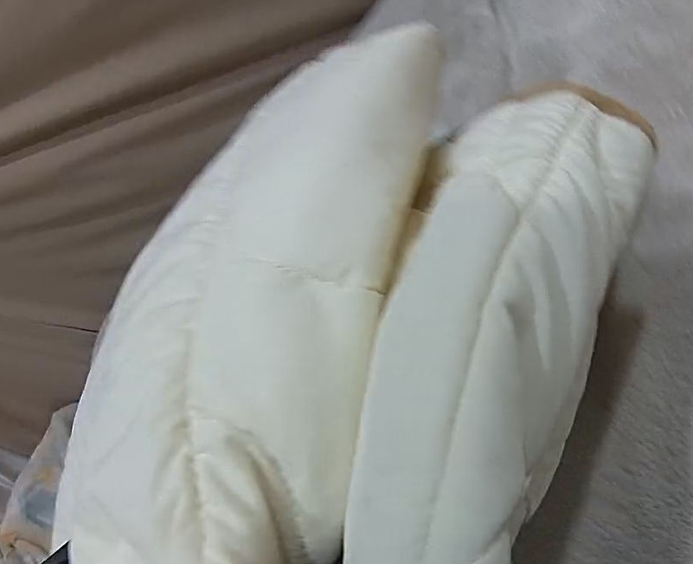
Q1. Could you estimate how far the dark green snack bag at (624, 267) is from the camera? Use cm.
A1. not found

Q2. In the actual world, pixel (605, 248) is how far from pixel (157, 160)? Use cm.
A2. 61.3

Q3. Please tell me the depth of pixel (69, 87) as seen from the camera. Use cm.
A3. 51.7

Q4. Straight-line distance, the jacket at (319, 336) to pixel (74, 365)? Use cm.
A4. 96.5

